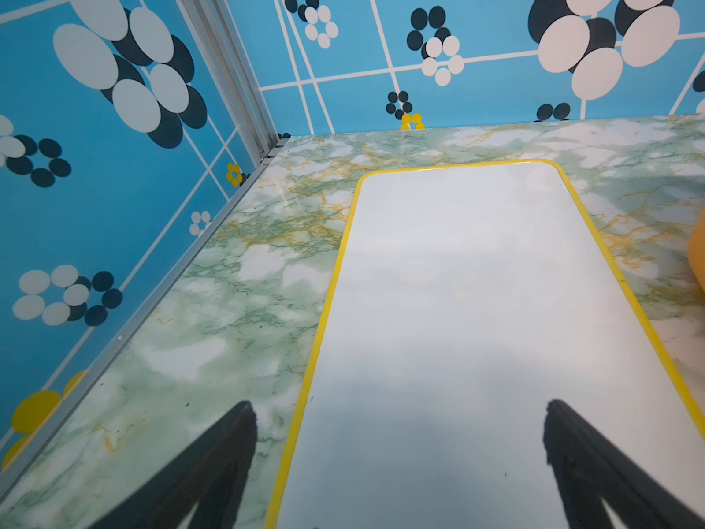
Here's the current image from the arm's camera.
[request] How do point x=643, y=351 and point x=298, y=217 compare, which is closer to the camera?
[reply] Point x=643, y=351.
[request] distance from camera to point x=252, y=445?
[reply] ~10.5 cm.
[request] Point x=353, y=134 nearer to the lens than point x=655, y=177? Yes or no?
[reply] No.
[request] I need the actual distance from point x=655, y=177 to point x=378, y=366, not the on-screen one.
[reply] ~30.3 cm.
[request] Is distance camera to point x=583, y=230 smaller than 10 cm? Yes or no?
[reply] No.
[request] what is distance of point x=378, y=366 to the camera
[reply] ~19.0 cm.
